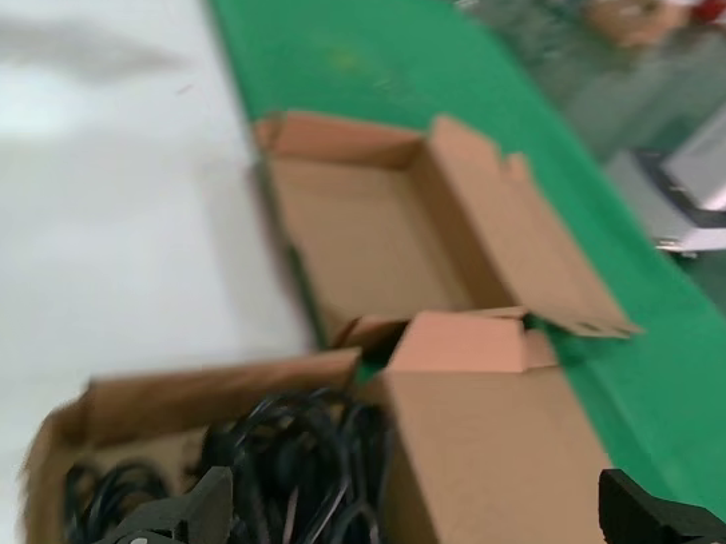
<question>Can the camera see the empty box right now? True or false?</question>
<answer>True.</answer>
